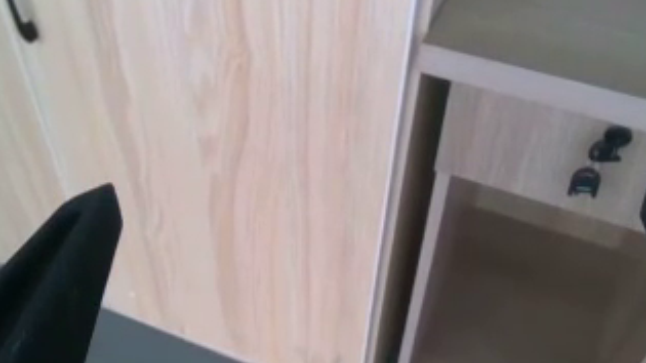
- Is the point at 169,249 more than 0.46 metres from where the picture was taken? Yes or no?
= yes
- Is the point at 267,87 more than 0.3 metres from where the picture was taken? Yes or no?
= yes
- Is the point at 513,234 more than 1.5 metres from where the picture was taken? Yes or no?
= no
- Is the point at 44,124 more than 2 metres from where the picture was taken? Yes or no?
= no
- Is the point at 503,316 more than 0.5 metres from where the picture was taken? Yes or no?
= yes
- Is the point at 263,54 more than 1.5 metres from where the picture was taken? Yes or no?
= no
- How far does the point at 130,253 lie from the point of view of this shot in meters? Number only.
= 0.990
